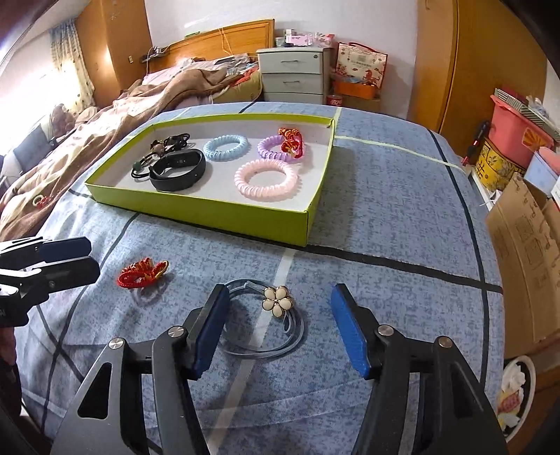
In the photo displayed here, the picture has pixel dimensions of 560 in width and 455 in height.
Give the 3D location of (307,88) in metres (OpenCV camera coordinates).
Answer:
(0.174, -0.874, 1.060)

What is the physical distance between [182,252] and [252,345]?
3.35 inches

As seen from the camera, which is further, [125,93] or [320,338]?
[125,93]

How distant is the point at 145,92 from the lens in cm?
106.1

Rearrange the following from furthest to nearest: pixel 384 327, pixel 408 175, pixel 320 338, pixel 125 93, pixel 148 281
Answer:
pixel 125 93, pixel 408 175, pixel 148 281, pixel 320 338, pixel 384 327

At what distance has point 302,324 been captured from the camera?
0.11 metres

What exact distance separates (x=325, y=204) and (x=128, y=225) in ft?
0.59

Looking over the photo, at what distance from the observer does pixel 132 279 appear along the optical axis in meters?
0.12

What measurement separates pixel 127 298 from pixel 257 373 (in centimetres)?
10.7

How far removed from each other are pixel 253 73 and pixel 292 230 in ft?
4.56

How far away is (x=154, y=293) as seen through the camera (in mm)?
129

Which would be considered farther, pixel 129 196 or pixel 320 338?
pixel 129 196

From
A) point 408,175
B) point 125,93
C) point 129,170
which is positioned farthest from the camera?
point 125,93

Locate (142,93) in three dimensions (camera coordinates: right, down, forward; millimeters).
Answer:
(-1037, -1077, 1126)

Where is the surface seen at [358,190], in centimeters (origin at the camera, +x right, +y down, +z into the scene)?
(6.9, -3.8, 17.4)

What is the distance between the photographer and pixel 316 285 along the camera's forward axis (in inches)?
4.93

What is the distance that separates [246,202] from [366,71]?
151.1 centimetres

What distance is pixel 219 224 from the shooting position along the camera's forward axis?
0.15m

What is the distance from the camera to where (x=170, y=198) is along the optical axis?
0.465 ft

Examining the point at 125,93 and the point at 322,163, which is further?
the point at 125,93

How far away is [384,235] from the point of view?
0.14m

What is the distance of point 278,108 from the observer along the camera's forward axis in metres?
0.30

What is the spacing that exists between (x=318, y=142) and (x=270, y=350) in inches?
8.29
